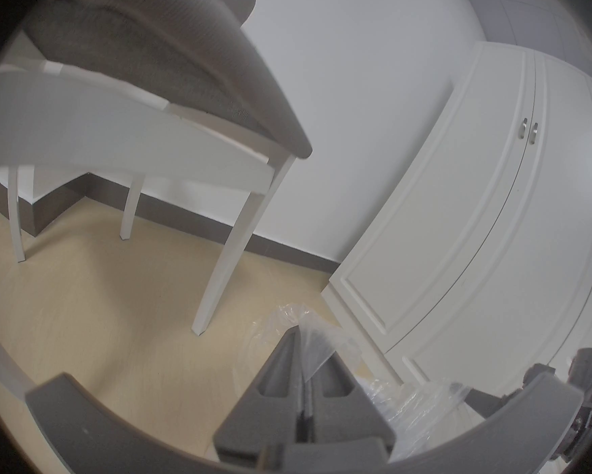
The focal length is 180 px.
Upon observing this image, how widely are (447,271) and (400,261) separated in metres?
0.168

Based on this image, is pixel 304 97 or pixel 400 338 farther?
pixel 304 97

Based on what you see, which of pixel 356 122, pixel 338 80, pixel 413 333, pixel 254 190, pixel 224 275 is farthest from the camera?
pixel 356 122

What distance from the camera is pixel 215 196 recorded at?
0.608 meters

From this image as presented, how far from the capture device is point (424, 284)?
1.526 ft

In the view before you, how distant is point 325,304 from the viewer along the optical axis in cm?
75.8

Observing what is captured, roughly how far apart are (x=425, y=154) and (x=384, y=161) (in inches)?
9.36

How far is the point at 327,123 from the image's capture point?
0.610 metres

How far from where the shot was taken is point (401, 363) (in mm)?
426

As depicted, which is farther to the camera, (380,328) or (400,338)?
(380,328)

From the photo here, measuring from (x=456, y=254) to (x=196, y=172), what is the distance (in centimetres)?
64.4

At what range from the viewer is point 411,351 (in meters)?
0.417

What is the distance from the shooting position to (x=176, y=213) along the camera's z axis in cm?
56.9

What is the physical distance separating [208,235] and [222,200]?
0.507ft

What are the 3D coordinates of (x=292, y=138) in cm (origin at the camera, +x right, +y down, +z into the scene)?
(-0.4, -9.7, 16.0)

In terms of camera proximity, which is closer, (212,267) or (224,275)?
(224,275)

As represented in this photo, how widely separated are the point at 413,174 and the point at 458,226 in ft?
0.942

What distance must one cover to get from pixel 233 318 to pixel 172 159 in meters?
0.449

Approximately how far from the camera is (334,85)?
0.533 meters

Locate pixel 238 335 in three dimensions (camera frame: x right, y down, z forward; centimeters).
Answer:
(-14.8, 25.1, 39.8)

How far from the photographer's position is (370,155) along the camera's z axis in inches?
29.57

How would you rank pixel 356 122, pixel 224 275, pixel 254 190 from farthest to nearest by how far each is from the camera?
1. pixel 356 122
2. pixel 224 275
3. pixel 254 190

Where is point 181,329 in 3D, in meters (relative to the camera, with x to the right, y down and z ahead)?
(-0.259, 0.205, 0.322)
